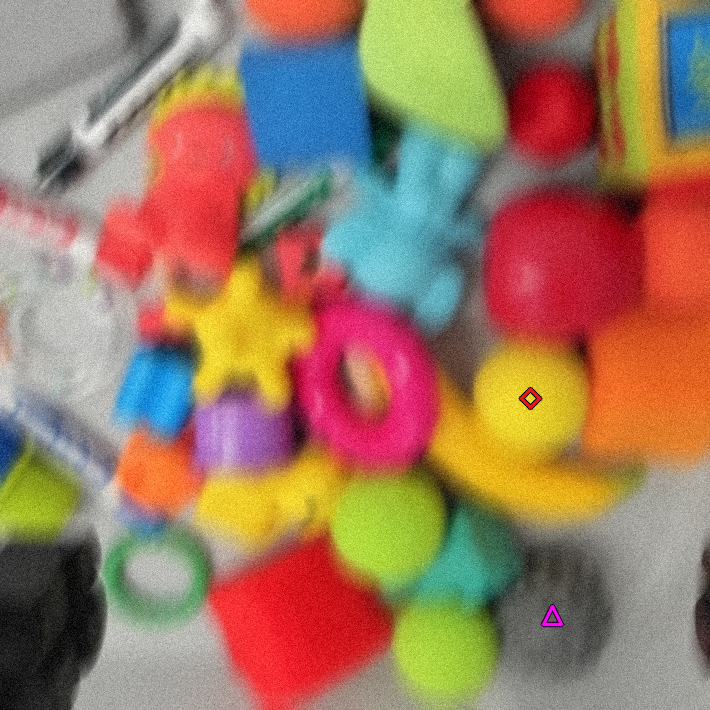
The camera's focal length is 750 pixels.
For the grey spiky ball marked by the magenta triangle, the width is 6 centimetres.
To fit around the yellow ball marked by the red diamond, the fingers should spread 6 centimetres.
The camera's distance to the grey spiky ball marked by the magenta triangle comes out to 41 centimetres.
